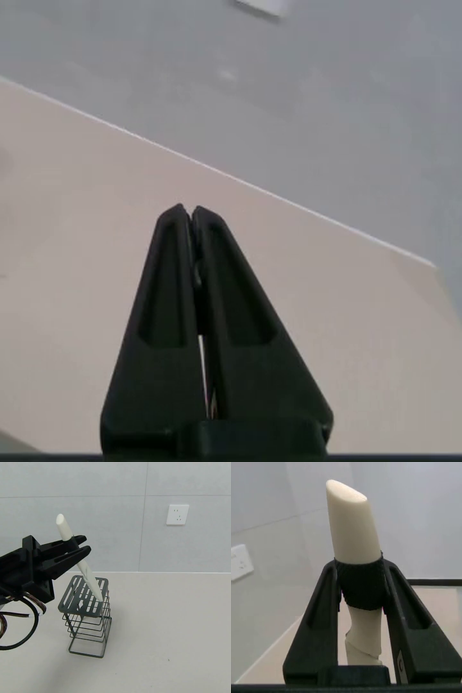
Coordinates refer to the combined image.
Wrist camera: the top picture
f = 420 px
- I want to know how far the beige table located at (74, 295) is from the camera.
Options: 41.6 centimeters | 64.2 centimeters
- 41.6 centimeters
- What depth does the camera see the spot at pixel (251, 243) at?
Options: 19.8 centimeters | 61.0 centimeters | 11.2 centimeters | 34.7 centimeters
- 61.0 centimeters
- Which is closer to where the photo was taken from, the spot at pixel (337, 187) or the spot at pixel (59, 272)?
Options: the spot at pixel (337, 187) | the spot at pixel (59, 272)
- the spot at pixel (59, 272)
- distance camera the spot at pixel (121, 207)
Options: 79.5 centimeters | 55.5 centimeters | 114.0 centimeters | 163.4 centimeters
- 55.5 centimeters
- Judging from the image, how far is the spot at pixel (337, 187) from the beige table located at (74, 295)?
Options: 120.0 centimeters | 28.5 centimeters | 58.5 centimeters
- 58.5 centimeters
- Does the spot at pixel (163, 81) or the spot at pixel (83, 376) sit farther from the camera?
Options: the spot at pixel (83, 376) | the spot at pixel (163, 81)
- the spot at pixel (163, 81)
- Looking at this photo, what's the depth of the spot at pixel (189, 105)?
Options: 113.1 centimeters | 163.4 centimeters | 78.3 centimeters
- 78.3 centimeters
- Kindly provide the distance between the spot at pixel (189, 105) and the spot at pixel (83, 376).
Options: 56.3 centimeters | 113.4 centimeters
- 56.3 centimeters
